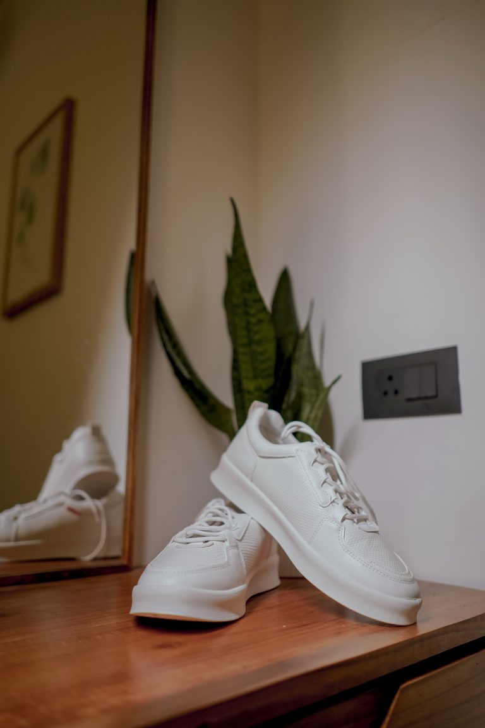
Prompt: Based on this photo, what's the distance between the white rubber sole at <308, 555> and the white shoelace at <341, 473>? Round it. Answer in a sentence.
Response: It's about 10 cm.

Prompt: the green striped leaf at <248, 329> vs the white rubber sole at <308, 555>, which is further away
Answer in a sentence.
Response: The green striped leaf is the more distant one.

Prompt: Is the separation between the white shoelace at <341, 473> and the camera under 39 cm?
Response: no

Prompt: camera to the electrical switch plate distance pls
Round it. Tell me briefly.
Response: About 99 cm.

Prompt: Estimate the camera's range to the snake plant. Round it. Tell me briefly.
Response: 107 cm or so.

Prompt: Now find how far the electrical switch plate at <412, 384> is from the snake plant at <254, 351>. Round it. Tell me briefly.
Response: About 23 cm apart.

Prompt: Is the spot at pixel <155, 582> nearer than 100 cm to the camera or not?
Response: yes

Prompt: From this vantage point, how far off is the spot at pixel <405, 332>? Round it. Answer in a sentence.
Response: I'd estimate 102 cm.

